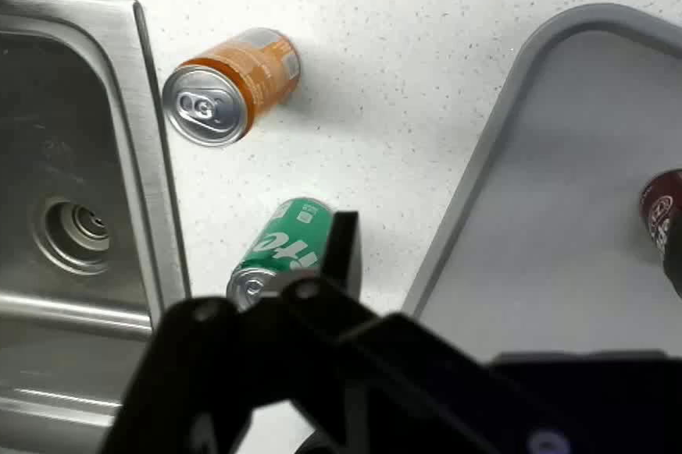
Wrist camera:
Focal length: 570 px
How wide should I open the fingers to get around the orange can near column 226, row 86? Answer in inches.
about 2.0 inches
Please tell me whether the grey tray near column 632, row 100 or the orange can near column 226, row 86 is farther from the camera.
the grey tray
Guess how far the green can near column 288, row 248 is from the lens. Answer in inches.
about 16.3 inches
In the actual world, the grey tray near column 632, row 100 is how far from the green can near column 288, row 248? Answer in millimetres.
about 269 millimetres
